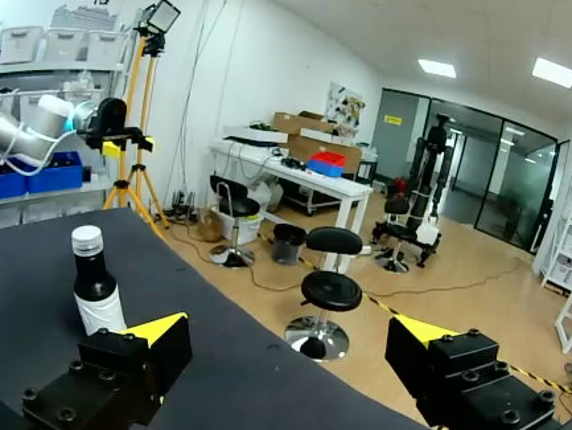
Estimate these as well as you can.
1. Depth to the spot at x=416, y=136, please. Roughly is fine. Reply in plain English.
15 feet from the camera.
2. Along the viewing direction, how far away is the spot at x=197, y=85? Roughly is fine. Reply in plain English.
Maybe 8 feet.
3. quick check: the spot at x=165, y=196 or the bottle near x=97, y=289 closer to cam? Reply in plain English.
the bottle near x=97, y=289
4. Where along the depth axis is the spot at x=219, y=54, counting from the camera? Roughly is fine. Reply in plain English.
Somewhere near 8 feet.
5. What's the z-distance of the spot at x=473, y=156 from the camera? Roughly is fine. Reply in plain English.
It's about 13 feet away.
6. Out of the spot at x=111, y=93 and the spot at x=278, y=53, which is closer in? Reply in plain English.
It's the spot at x=111, y=93.
